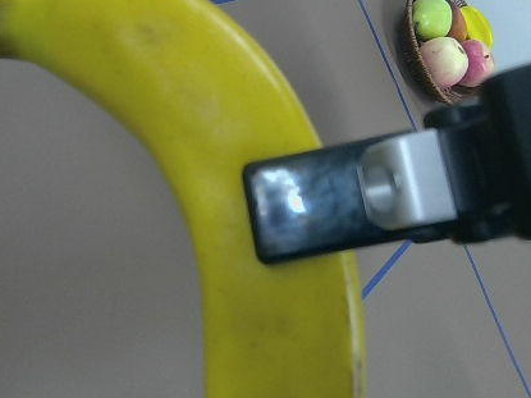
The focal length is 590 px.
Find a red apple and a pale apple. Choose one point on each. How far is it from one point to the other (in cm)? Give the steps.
Red apple: at (481, 60), depth: about 102.0 cm
Pale apple: at (445, 58), depth: about 95.2 cm
Gap in the image plane: about 8.7 cm
Depth gap = 102.0 - 95.2 = 6.8 cm
Distance = sqrt(gap in the image plane^2 + depth gap^2) = sqrt(8.7^2 + 6.8^2) = 11.0 cm
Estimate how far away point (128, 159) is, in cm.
53.6
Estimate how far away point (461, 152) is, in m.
0.108
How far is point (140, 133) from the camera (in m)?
0.141
